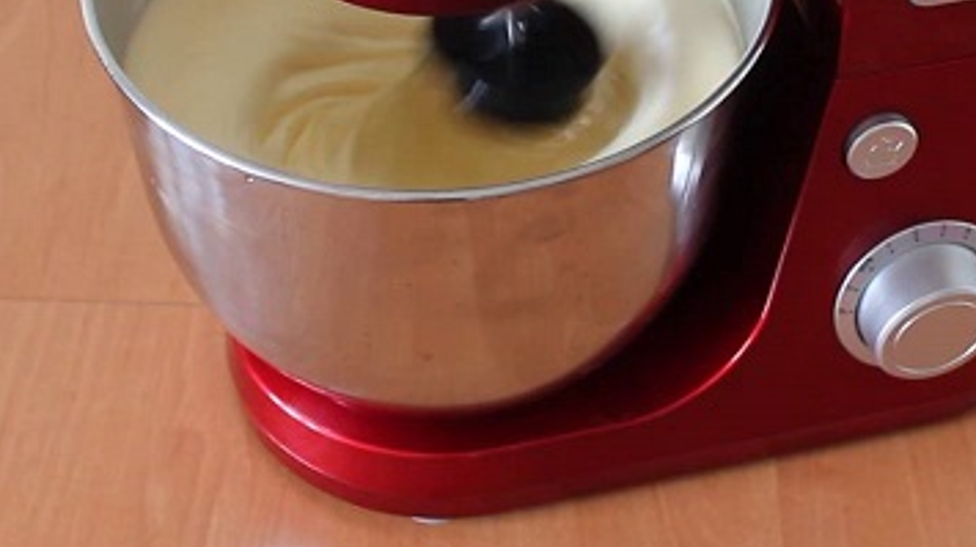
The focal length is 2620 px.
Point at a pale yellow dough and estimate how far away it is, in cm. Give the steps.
Position in the image: (389, 75)
Opposite edges: (125, 64), (724, 75)
Span in the image = sqrt((724 - 125)^2 + (75 - 64)^2) = 599 px
Actual span ≈ 19.7 cm
Distance from the camera = focal length * actual span / span in the image = 2620 * 19.7 / 599 = 86.2 cm
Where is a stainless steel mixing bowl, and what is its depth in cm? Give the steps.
Position in the image: (405, 248)
Opposite edges: (86, 28), (652, 309)
Span in the image = sqrt((652 - 86)^2 + (309 - 28)^2) = 632 px
Actual span ≈ 19.1 cm
Distance from the camera = focal length * actual span / span in the image = 2620 * 19.1 / 632 = 79.2 cm
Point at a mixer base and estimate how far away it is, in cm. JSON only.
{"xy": [509, 452], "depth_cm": 85.1}
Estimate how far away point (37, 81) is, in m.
1.019
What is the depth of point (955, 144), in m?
0.828
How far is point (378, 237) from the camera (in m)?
0.763
